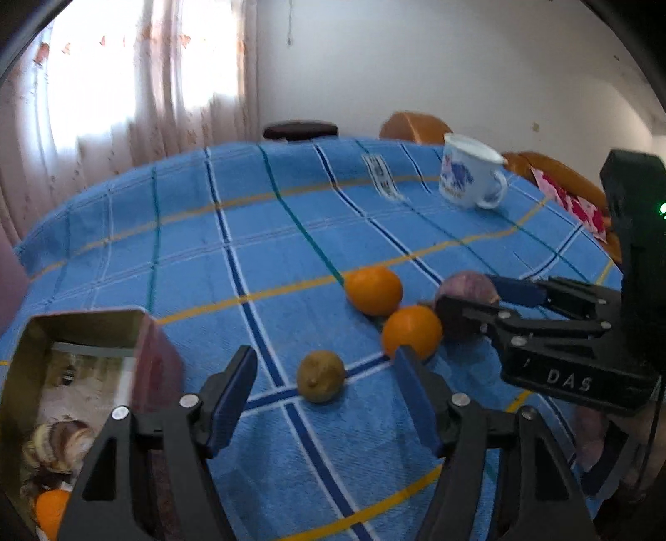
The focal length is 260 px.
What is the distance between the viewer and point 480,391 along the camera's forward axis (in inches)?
5.28

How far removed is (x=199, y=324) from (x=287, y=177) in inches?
8.94

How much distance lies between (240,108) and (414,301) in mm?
2184

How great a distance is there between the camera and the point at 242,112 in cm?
166.9

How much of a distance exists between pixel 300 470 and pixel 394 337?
0.297ft

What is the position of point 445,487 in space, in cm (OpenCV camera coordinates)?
(2.9, 4.9, 4.1)

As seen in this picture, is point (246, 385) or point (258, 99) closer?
point (246, 385)

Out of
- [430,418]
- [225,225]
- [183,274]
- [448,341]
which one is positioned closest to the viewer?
[430,418]

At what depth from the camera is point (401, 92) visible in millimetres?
1746

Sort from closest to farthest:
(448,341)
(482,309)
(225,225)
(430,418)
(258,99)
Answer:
(430,418)
(482,309)
(448,341)
(225,225)
(258,99)

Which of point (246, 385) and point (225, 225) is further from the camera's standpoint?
point (225, 225)

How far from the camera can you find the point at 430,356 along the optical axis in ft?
0.511

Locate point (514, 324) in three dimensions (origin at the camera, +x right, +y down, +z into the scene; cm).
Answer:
(8.8, 1.9, 9.4)

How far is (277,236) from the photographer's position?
24.5cm

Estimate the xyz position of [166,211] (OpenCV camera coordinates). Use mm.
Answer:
(-198, -92, 264)

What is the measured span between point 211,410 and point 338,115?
8.237 ft

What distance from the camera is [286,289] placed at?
7.62 inches

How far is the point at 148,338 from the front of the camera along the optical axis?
0.342 feet

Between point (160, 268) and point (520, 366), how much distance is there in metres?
0.273

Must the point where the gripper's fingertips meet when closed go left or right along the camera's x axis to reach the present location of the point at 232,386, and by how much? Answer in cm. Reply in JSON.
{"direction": "left", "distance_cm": 3.4}

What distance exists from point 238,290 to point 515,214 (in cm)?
40.9

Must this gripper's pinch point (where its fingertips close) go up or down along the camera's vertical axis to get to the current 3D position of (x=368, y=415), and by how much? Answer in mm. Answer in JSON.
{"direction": "down", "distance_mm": 38}

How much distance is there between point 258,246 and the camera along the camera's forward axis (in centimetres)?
23.2

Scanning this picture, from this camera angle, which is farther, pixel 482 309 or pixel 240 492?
pixel 482 309

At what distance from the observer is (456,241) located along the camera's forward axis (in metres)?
0.257

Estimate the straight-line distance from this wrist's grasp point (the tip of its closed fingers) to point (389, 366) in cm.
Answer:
4.8

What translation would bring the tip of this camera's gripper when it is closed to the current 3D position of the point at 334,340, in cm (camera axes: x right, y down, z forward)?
(0.6, 0.1, 3.3)
